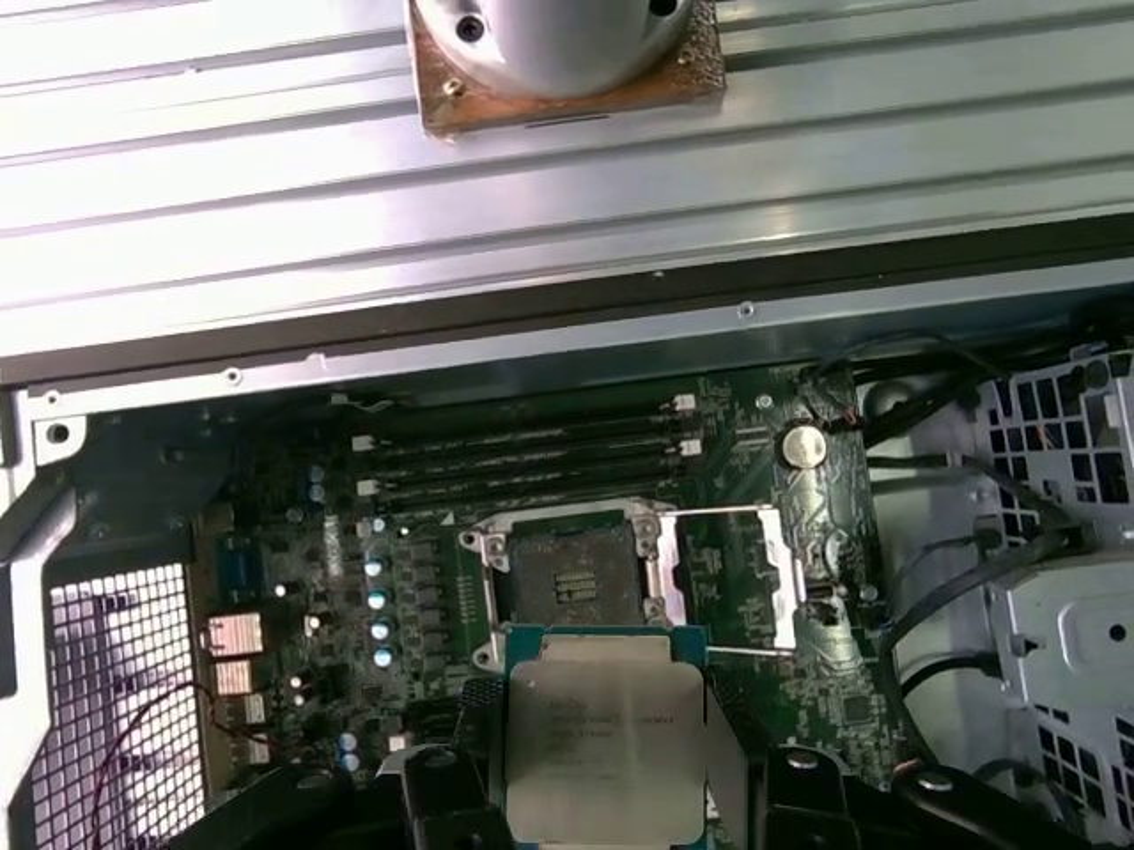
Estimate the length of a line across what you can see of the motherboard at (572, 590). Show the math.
True size: about 30.0 cm
Edge pixels: (219, 611), (879, 573)
Size in the image = sqrt((879 - 219)^2 + (611 - 573)^2) = 661 px
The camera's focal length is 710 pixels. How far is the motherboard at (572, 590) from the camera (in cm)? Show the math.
Distance = focal length * true size / size in the image = 710 * 30.0 / 661 = 32.2 cm
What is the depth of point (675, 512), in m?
0.324
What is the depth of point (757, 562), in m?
0.327
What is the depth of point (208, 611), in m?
0.307
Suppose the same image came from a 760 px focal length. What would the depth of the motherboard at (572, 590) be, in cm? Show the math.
Distance = focal length * true size / size in the image = 760 * 30.0 / 661 = 34.5 cm
